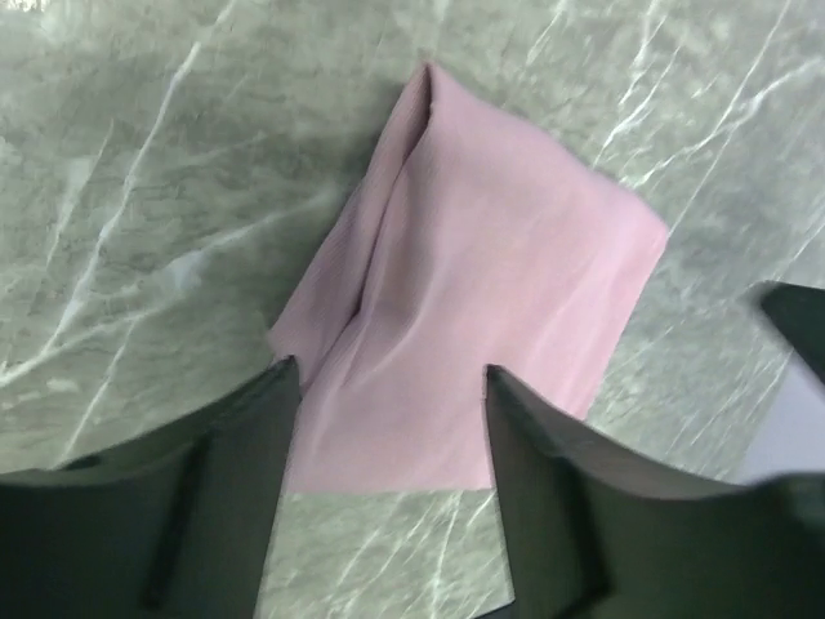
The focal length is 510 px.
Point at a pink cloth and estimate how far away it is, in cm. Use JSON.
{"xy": [477, 250], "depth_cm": 21.0}
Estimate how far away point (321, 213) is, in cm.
20.0
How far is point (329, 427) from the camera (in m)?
0.218
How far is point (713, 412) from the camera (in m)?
0.525
